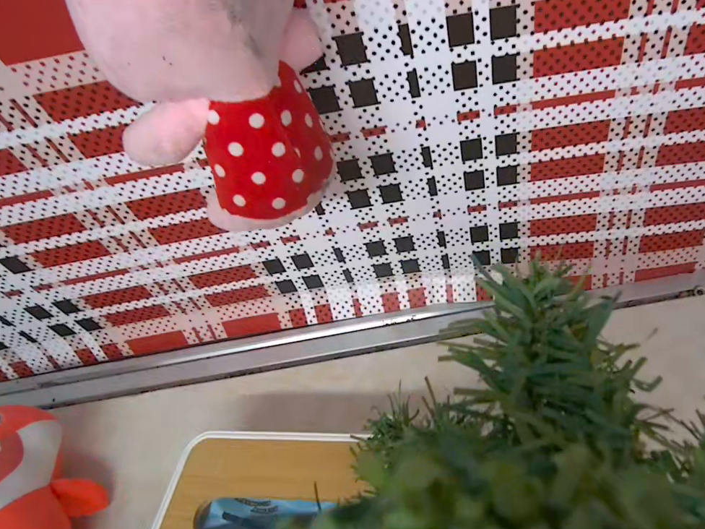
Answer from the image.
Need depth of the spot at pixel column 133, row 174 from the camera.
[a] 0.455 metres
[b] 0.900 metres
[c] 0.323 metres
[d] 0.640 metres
[a]
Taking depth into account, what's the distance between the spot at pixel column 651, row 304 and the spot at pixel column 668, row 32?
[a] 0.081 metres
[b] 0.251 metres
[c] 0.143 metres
[b]
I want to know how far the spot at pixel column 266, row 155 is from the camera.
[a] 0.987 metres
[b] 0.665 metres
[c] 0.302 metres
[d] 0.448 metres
[c]
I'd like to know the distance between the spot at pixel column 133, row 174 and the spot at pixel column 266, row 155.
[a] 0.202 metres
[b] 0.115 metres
[a]
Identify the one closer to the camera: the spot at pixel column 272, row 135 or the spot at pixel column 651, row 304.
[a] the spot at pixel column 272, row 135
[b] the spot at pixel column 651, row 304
[a]
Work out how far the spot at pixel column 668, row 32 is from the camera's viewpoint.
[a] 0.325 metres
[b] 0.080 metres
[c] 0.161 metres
[a]
